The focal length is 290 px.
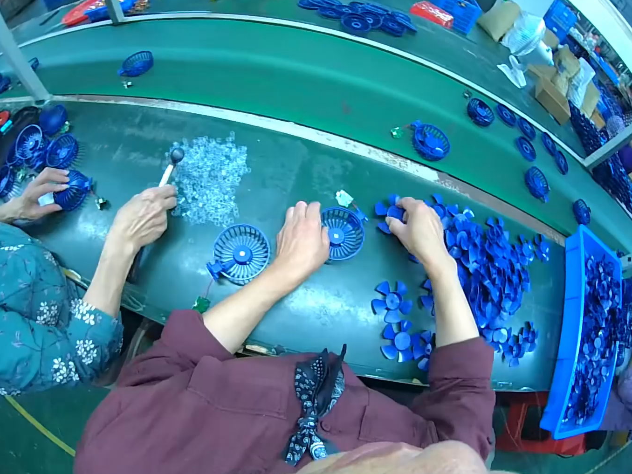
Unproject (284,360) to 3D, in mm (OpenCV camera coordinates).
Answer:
(-37, 151, 327)

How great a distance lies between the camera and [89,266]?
41.7 cm

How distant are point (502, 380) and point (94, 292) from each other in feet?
2.551

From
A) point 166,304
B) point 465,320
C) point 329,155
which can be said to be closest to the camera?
point 465,320

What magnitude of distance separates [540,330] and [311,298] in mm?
584

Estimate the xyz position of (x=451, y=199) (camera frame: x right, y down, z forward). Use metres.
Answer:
(0.289, -0.081, 0.561)

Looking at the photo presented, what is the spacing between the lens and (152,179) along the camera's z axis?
487 millimetres

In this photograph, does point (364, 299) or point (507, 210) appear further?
point (507, 210)

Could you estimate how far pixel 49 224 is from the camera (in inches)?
15.62

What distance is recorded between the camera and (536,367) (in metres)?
0.488

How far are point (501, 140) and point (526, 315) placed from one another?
48.1cm

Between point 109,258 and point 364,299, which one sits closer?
point 109,258

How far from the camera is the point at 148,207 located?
1.223 feet

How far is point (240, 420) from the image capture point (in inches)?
8.43

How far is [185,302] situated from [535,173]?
930mm

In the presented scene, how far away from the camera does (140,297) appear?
16.21 inches

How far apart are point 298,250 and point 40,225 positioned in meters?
0.547

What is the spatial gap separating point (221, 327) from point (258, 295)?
68mm

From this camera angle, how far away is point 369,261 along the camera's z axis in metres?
0.499

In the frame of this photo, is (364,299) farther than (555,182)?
No

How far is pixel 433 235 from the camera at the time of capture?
16.27 inches

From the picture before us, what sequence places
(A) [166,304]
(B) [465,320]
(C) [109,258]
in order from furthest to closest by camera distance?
(A) [166,304] → (B) [465,320] → (C) [109,258]

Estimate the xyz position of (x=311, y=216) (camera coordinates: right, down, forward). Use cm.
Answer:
(-0.7, -3.0, 42.9)
